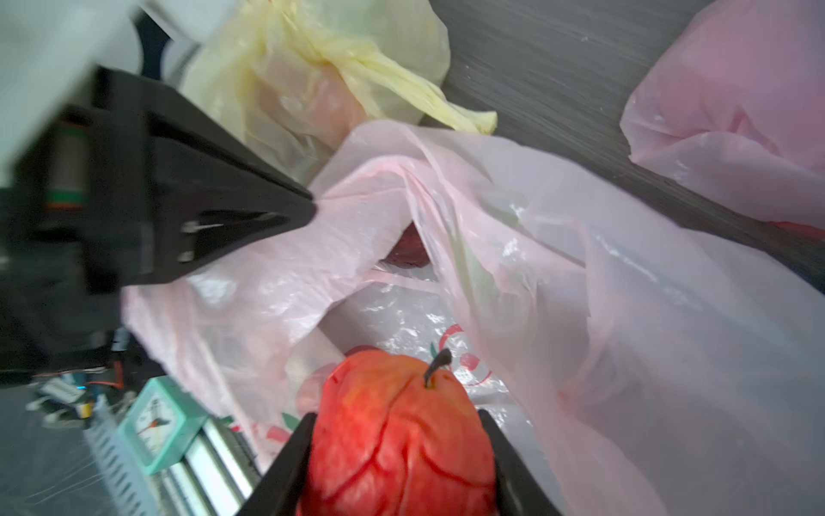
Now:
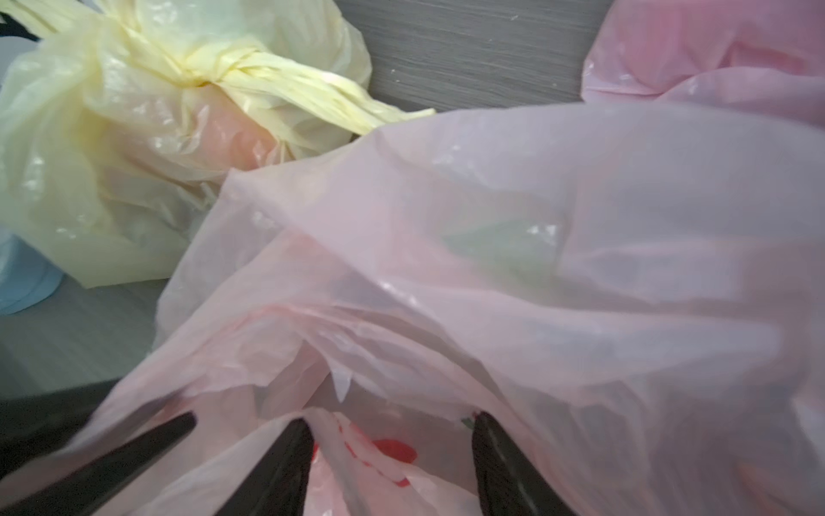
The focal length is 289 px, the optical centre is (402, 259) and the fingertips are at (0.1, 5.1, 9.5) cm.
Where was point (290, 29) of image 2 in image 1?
[396, 30]
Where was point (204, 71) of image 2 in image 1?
[331, 56]
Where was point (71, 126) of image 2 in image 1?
[238, 81]
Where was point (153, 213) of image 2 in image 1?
[274, 152]
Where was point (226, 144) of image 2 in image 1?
[332, 111]
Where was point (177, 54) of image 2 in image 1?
[315, 41]
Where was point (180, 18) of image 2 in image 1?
[324, 17]
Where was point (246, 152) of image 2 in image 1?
[345, 119]
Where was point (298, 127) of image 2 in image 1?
[386, 108]
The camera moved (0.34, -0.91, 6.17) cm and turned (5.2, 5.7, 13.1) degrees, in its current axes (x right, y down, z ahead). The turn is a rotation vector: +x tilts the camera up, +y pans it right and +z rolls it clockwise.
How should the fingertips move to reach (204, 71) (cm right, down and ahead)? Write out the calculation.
In image 1: (331, 56)
Lens distortion: small
Corrected for the turn = (331, 56) rotated by (-5.2, -5.7, -13.1) degrees = (264, 110)
Parallax in x = 264 - 204 = 60 px
Pixels from centre = 264 - 402 = -138 px
Depth = (focal length * move right - pixels from centre * move ahead) / parallax = (289 * 0.34 - (-138) * 6.17) / 60 = (98.26 - (-851.46)) / 60 = 949.72 / 60 = 15.8 cm
Right of the camera ~ -10.8 cm
Down from the camera ~ -9.6 cm
From the fingertips = (right, down, depth) - fingertips = (-10.8, -9.6, 15.8) - (0.1, 5.1, 9.5) = (-10.9, -14.7, 6.3) cm
Is that point where the fingertips would close? no
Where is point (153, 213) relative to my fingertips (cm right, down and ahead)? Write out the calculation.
In image 1: (274, 152)
Lens distortion: small
Corrected for the turn = (274, 152) rotated by (-5.2, -5.7, -13.1) degrees = (223, 211)
Parallax in x = 223 - 153 = 70 px
Pixels from centre = 223 - 402 = -179 px
Depth = (focal length * move right - pixels from centre * move ahead) / parallax = (289 * 0.34 - (-179) * 6.17) / 70 = (98.26 - (-1104.43)) / 70 = 1202.69 / 70 = 17.2 cm
Right of the camera ~ -14.8 cm
Down from the camera ~ -2.5 cm
From the fingertips = (right, down, depth) - fingertips = (-14.8, -2.5, 17.2) - (0.1, 5.1, 9.5) = (-14.9, -7.6, 7.7) cm
Is that point where the fingertips would close? no
